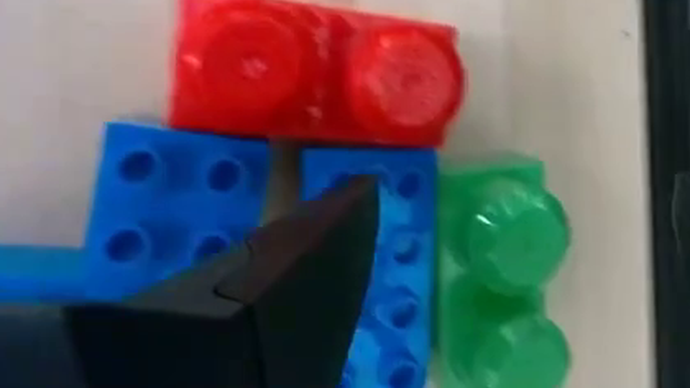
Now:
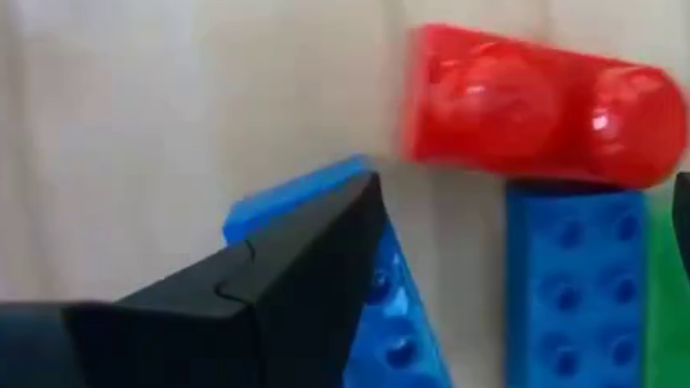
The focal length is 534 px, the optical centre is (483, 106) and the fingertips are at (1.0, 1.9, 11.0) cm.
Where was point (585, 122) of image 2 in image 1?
[346, 79]
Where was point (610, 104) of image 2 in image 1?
[372, 61]
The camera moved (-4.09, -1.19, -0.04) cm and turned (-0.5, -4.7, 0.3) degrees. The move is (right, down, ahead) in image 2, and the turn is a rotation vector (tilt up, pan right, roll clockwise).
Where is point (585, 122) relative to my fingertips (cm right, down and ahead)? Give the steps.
Match in image 1: (346, 79)
Lens distortion: small
Corrected for the turn = (346, 79) rotated by (0.5, 4.7, -0.3) degrees = (392, 75)
Disparity in x = 392 - 585 = -193 px
Pixels from centre = 392 - 483 = -91 px
Depth = (focal length · move right - pixels from centre · move ahead) / disparity = (534 · (-4.09) - (-91) · (-0.04)) / (-193) = (-2184.06 - 3.64) / (-193) = -2187.7 / (-193) = 11.3 cm
Right of the camera = (x - centre x) · depth / focal length = (585 - 483) · 11.3 / 534 = 2.2 cm
Down from the camera = (y - centre y) · depth / focal length = (122 - 106) · 11.3 / 534 = 0.3 cm
Offset = (right, down, depth) - fingertips = (2.2, 0.3, 11.3) - (1.0, 1.9, 11.0) = (1.2, -1.6, 0.3) cm
Between the fingers? maybe
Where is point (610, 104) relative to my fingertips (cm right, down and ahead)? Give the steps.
Match in image 1: (372, 61)
Lens distortion: small
Corrected for the turn = (372, 61) rotated by (0.5, 4.7, -0.3) degrees = (417, 57)
Disparity in x = 417 - 610 = -193 px
Pixels from centre = 417 - 483 = -66 px
Depth = (focal length · move right - pixels from centre · move ahead) / disparity = (534 · (-4.09) - (-66) · (-0.04)) / (-193) = (-2184.06 - 2.64) / (-193) = -2186.7 / (-193) = 11.3 cm
Right of the camera = (x - centre x) · depth / focal length = (610 - 483) · 11.3 / 534 = 2.7 cm
Down from the camera = (y - centre y) · depth / focal length = (104 - 106) · 11.3 / 534 = 0.0 cm
Offset = (right, down, depth) - fingertips = (2.7, 0.0, 11.3) - (1.0, 1.9, 11.0) = (1.7, -1.9, 0.3) cm
Between the fingers? maybe
